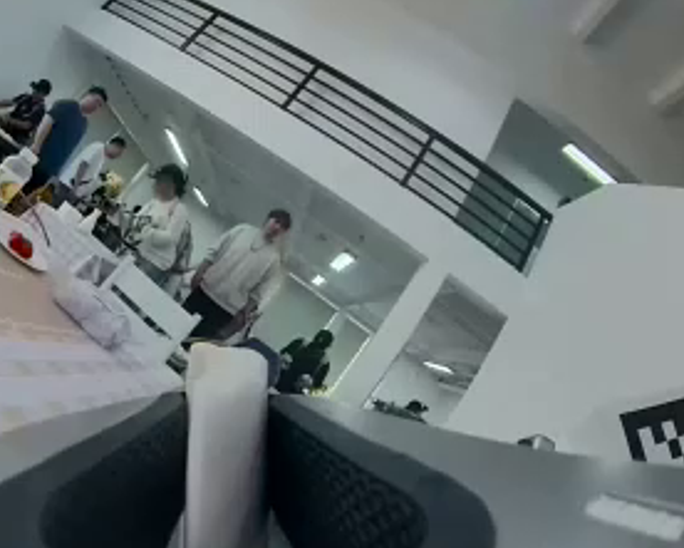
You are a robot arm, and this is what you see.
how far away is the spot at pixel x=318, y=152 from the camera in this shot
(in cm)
The camera is 371.6 centimetres from the spot at pixel x=318, y=152.
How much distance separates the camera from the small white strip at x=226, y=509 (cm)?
Somewhere near 9.9 centimetres.
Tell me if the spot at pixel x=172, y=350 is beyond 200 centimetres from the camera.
No.
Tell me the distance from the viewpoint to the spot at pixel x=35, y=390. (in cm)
33.4 centimetres, roughly.
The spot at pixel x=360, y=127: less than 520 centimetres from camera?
Yes.
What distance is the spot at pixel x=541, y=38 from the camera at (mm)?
The depth is 4207 millimetres.
